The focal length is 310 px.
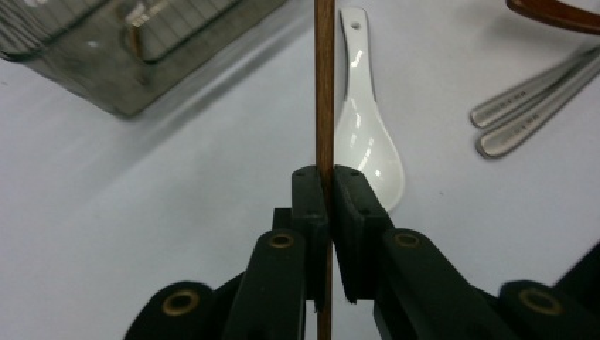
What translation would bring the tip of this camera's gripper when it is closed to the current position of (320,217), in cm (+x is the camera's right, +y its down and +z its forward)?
(-0.5, 0.4, -3.8)

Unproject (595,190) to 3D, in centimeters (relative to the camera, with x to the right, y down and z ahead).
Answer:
(18.2, 1.2, 18.8)

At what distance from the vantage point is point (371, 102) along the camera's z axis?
0.18m

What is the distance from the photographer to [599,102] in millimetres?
197

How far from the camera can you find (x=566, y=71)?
0.20 m

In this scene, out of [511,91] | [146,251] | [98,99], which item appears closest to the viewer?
[98,99]

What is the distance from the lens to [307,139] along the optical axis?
188mm

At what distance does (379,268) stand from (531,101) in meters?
0.19

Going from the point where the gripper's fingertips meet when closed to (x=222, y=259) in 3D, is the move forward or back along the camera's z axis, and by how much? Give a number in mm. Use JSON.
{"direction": "forward", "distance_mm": 61}

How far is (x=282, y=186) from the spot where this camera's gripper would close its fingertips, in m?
0.07

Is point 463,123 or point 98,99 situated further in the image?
point 463,123

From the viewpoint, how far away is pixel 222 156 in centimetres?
18.5

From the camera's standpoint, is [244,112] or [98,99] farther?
[244,112]

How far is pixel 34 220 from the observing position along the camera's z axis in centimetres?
17.4

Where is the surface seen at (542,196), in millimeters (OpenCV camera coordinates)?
(149, 16, 186)

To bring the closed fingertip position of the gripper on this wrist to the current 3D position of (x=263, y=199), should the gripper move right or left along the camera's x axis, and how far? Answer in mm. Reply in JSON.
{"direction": "left", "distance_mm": 31}

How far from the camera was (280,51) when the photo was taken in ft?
0.65

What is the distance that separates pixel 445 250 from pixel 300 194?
133mm

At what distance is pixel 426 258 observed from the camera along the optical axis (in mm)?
64

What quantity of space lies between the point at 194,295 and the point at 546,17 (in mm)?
237

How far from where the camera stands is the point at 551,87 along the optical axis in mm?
193

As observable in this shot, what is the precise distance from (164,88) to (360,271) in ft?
0.53

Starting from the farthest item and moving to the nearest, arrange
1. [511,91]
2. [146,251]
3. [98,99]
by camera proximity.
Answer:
[511,91] → [146,251] → [98,99]

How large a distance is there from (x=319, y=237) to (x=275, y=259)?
1.4 cm

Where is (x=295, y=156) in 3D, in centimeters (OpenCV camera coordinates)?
(-0.3, -0.8, 18.6)

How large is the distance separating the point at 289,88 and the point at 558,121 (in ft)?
0.57

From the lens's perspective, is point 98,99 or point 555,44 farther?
point 555,44
